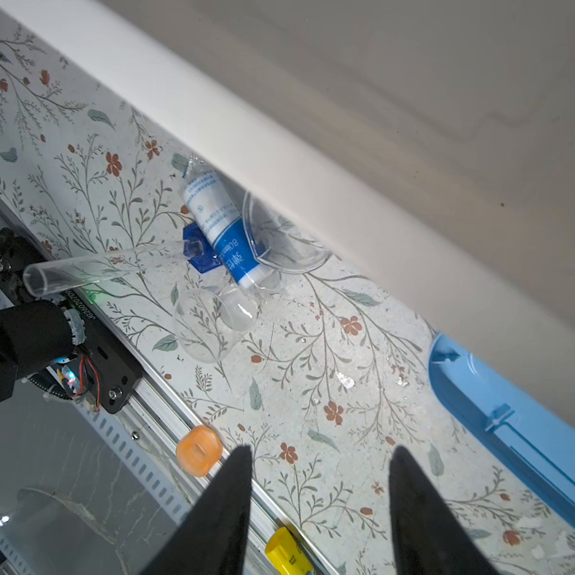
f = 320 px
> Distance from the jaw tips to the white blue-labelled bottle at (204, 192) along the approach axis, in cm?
17.2 centimetres
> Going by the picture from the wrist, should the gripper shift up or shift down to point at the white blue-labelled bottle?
up
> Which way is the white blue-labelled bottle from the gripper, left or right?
left
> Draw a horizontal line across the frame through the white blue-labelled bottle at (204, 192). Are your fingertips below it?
yes
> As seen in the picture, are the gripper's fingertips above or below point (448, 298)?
below
